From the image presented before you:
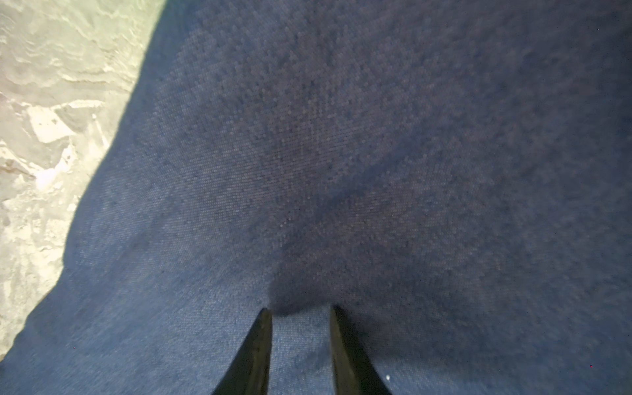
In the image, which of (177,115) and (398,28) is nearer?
(398,28)

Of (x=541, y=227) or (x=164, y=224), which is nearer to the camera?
(x=541, y=227)

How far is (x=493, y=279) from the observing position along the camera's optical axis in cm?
7.8

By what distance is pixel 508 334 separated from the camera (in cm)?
7.9

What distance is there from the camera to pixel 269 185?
0.315 ft

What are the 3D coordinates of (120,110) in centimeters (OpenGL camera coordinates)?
(-9.0, 4.0, -11.2)

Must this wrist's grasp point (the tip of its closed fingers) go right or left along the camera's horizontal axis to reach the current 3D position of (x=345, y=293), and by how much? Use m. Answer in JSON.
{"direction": "right", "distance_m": 0.020}

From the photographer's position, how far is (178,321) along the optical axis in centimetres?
12.2

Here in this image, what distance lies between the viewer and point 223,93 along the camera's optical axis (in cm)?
9.5

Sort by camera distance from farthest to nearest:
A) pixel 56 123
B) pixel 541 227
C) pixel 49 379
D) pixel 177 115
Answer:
1. pixel 49 379
2. pixel 56 123
3. pixel 177 115
4. pixel 541 227

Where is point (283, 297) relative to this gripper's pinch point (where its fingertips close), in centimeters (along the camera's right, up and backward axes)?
(-0.7, 0.6, -0.6)

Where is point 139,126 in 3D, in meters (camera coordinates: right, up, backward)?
(-0.080, 0.031, -0.110)

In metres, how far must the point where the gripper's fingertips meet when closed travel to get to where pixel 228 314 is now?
0.039

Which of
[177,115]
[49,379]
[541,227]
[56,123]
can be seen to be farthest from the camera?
[49,379]

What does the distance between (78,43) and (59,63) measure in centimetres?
1.9

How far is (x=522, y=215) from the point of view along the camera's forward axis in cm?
7.2

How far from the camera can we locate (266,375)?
79 millimetres

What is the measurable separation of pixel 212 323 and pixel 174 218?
0.054 m

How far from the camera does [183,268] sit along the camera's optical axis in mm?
115

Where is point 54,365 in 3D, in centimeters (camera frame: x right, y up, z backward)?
(-18.9, -12.5, -17.0)

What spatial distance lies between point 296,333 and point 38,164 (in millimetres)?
183

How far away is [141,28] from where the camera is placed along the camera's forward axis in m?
0.101

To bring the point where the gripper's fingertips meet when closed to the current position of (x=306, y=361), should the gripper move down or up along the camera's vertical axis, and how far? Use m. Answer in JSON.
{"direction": "down", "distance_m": 0.022}

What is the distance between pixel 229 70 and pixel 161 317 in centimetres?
12.9

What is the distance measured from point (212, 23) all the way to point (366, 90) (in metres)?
0.068

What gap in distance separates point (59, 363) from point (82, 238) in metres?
0.112

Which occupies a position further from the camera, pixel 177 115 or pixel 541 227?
pixel 177 115
